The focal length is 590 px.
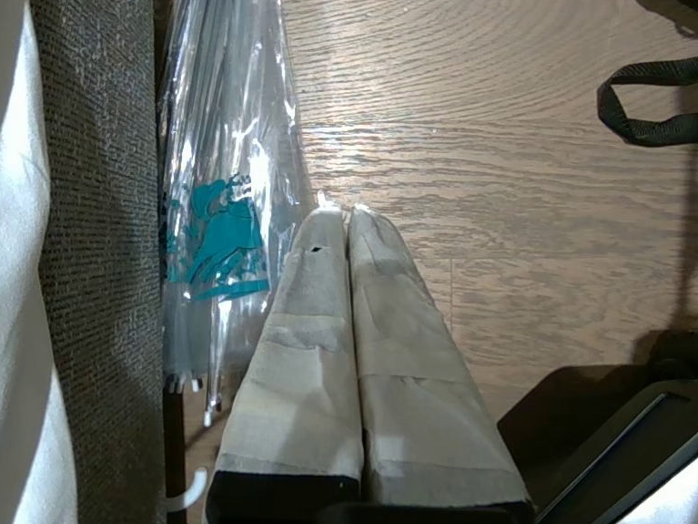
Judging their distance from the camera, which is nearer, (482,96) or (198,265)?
(198,265)

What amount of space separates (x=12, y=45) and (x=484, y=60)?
44.4cm

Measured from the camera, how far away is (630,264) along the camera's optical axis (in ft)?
1.896

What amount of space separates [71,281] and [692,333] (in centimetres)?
55.3

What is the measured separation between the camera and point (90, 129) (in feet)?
0.957

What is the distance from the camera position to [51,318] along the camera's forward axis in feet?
0.822

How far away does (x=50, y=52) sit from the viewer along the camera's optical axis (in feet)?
0.820

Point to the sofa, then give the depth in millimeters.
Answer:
[96,190], 302 millimeters

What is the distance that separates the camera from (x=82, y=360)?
0.928 ft

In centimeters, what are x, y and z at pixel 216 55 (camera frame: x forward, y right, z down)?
(49.5, -11.5, -17.7)

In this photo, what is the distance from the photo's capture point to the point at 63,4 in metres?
0.261

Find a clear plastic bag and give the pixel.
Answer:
[224,190]

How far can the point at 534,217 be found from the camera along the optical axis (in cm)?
57.0

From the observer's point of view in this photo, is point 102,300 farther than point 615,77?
No

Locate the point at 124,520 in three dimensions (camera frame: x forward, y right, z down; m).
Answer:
(0.349, -0.137, 0.158)

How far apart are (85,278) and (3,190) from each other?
9.1 centimetres

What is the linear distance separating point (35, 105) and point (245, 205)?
0.788 ft

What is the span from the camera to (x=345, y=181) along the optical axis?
0.558m
